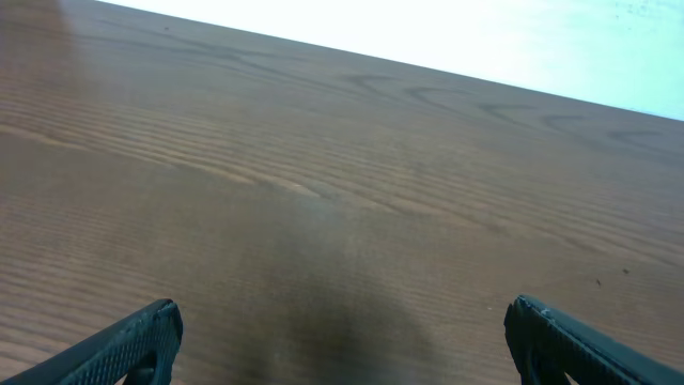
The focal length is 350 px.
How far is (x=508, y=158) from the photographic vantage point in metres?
0.42

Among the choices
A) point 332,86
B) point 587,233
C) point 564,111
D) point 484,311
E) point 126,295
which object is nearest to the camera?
point 126,295

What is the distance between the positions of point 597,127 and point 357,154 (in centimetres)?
40.1

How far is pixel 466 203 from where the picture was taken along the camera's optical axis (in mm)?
352

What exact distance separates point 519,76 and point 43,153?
64.5 centimetres

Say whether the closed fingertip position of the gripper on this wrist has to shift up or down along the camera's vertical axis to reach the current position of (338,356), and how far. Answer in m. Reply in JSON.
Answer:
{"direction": "down", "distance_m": 0.073}

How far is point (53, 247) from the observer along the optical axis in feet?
0.81

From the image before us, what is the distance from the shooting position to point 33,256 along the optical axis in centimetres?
24.1

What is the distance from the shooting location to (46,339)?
205mm

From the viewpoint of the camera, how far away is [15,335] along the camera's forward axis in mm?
205

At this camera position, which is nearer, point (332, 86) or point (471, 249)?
point (471, 249)

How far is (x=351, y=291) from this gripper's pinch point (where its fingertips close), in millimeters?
171

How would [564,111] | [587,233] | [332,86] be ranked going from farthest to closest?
[564,111] → [332,86] → [587,233]

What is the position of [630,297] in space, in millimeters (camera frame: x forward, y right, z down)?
(297, 246, 91)

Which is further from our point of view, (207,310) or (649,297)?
(649,297)

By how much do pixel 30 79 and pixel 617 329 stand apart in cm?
63.0

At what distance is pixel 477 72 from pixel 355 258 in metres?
0.45

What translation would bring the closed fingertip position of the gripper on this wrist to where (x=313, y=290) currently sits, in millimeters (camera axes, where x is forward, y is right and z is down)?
(162, -22, 38)

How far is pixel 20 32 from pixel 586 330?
0.67m

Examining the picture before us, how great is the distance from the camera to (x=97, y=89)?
0.40 m

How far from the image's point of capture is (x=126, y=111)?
0.37m

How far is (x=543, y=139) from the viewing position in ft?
1.54

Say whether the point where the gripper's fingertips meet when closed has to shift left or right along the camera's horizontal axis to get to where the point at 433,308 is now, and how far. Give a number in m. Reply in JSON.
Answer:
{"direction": "right", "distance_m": 0.067}

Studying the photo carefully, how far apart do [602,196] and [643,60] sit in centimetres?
30.1

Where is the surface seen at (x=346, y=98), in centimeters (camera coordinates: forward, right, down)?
(46.6, 0.2, -12.6)

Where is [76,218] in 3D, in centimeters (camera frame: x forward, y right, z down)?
(26.8, -21.0, 2.0)

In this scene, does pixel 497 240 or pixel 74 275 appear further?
pixel 497 240
